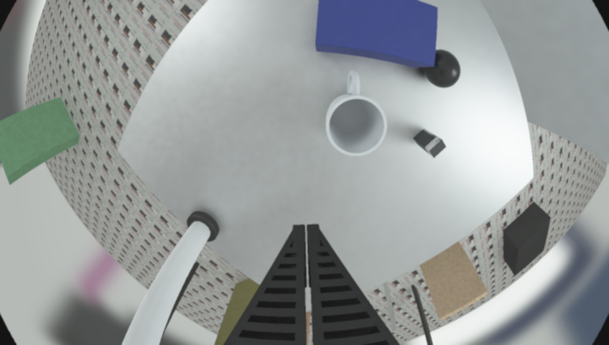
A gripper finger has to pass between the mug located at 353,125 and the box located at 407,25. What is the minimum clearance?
29 mm

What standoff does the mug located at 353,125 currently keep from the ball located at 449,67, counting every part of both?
113 mm

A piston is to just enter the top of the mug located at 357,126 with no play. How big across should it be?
73 mm

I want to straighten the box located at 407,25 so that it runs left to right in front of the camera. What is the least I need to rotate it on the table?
4 degrees

